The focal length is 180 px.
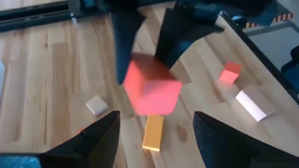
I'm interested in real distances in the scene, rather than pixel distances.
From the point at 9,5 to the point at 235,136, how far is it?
27.51 inches

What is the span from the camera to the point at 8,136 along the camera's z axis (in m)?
0.305

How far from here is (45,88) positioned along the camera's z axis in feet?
1.200

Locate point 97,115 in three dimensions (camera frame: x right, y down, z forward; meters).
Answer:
(-0.101, 0.062, 0.333)

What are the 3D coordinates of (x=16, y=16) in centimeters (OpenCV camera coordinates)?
(-37.8, -19.1, 48.8)

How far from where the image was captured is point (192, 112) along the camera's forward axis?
1.116 ft

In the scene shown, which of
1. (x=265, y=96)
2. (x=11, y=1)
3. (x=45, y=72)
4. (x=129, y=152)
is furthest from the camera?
(x=11, y=1)

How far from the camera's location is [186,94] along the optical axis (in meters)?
0.364

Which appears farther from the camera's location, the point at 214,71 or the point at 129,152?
the point at 214,71

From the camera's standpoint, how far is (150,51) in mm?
431

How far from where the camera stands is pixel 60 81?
37.7cm

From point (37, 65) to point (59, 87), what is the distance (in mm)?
92

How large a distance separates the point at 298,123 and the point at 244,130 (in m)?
0.105

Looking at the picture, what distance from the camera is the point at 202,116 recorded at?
97 millimetres

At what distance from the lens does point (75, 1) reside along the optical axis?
1.625 ft

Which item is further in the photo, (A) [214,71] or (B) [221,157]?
(A) [214,71]

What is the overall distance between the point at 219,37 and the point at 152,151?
1.101ft
